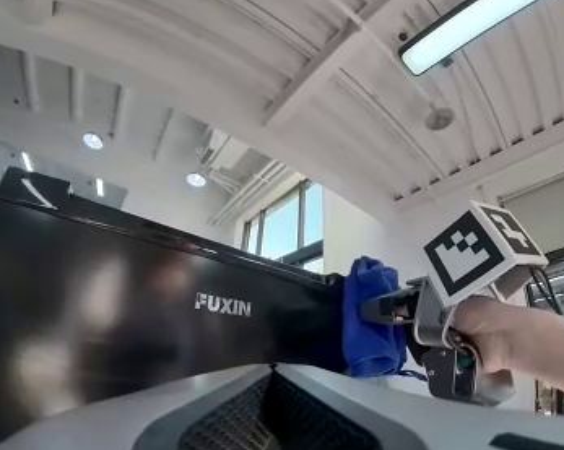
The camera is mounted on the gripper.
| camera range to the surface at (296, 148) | 7 ft. |
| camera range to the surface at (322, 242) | 14 ft. |
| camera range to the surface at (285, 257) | 17 ft. |
